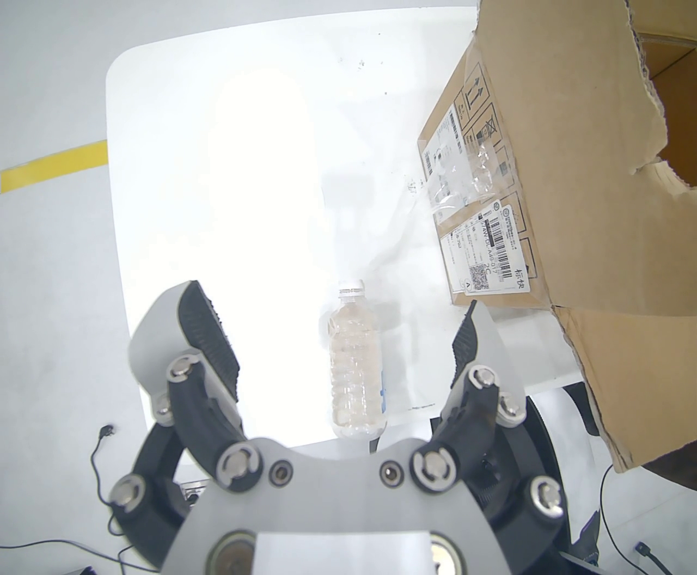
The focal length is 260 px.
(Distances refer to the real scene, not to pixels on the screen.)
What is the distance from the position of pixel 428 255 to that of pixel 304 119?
0.252m

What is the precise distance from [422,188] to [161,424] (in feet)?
1.232

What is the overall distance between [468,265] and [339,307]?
0.527ft

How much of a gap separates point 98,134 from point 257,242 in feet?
3.791

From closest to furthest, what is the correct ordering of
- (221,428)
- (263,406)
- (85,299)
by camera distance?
(221,428), (263,406), (85,299)

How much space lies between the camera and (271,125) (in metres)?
0.347

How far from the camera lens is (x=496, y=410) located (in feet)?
0.242

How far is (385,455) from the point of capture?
2.41 inches

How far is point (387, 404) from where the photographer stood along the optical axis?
34.5cm

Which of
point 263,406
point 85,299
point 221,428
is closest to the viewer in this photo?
point 221,428

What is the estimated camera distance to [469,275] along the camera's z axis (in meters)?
0.292

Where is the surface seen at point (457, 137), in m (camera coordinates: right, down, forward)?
(0.120, -0.155, 0.256)

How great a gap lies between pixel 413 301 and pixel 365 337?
0.293 ft

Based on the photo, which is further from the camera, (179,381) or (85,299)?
(85,299)

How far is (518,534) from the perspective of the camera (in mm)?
54

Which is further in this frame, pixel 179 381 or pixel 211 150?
pixel 211 150

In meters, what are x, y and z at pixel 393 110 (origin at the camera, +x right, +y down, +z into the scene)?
(0.078, -0.255, 0.356)

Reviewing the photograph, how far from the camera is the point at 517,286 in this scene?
0.216m

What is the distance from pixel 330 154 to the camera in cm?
35.0

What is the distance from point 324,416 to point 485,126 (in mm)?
359

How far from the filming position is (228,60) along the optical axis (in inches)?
13.61

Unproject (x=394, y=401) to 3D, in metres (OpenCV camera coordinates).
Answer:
(0.076, 0.147, 0.346)
